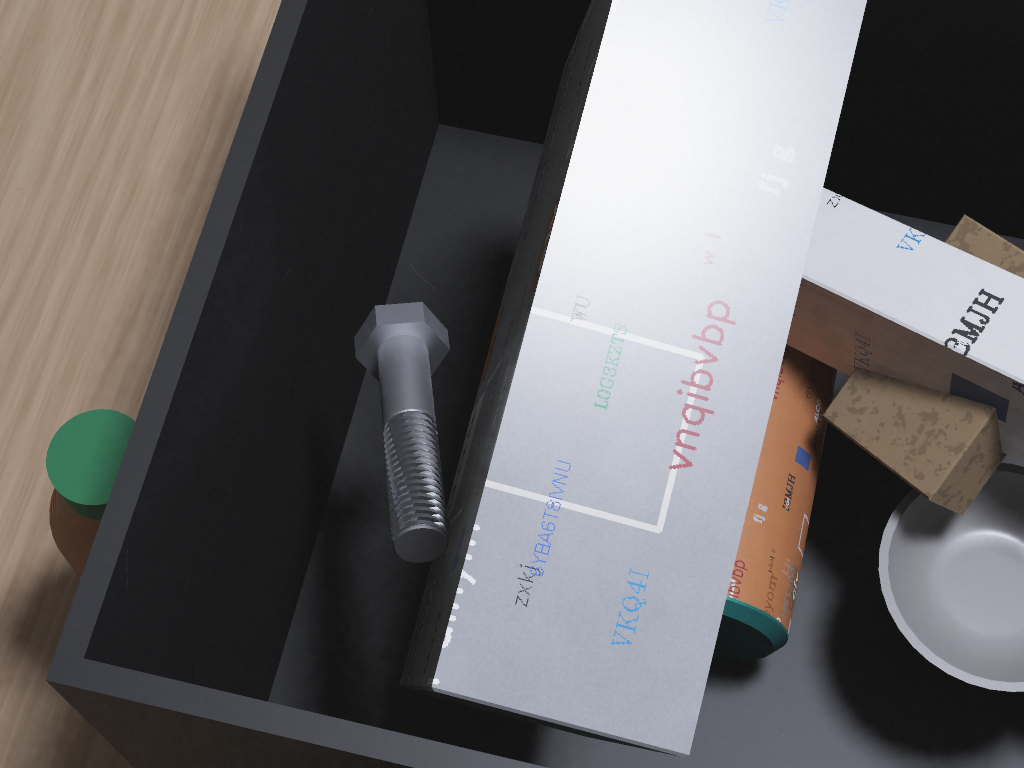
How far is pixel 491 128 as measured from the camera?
722mm

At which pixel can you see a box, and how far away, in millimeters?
(635,367), 421 millimeters

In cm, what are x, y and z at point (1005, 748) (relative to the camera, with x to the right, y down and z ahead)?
(17.1, 12.6, 62.4)

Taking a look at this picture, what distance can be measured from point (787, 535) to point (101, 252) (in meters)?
0.295

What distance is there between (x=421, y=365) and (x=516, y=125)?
205mm

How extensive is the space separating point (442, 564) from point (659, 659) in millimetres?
104

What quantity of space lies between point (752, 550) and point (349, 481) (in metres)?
0.160

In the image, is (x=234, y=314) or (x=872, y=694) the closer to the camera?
(x=234, y=314)

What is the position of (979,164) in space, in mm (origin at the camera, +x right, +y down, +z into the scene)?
(172, -81, 664)

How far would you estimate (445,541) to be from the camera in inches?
19.49

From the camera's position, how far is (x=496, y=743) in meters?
0.628

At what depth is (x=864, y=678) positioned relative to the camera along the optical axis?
2.084 ft

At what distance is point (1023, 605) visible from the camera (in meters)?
0.589

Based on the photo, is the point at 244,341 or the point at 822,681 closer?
the point at 244,341

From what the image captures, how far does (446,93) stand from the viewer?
0.706 metres

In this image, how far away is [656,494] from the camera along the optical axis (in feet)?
1.369

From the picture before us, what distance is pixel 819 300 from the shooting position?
1.881 feet

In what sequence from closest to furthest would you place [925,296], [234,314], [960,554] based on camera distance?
[234,314]
[925,296]
[960,554]
